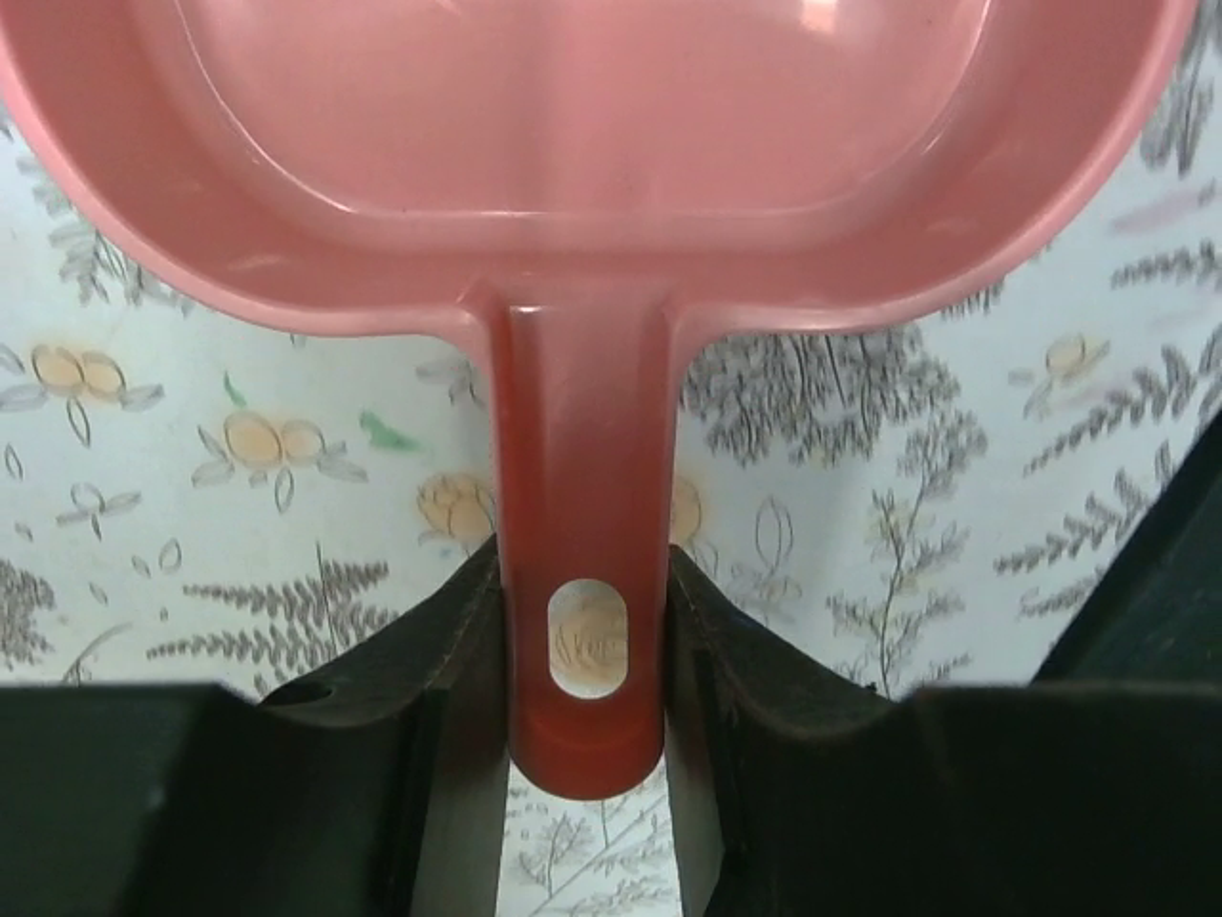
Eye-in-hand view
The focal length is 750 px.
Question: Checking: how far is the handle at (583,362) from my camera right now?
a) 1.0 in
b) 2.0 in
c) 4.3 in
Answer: c

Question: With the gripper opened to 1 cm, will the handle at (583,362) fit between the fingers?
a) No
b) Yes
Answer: a

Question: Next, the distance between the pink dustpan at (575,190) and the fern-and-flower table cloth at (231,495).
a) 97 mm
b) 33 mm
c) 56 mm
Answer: a

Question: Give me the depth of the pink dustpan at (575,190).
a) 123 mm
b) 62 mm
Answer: a

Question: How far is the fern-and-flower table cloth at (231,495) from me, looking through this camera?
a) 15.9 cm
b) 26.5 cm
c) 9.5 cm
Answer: a

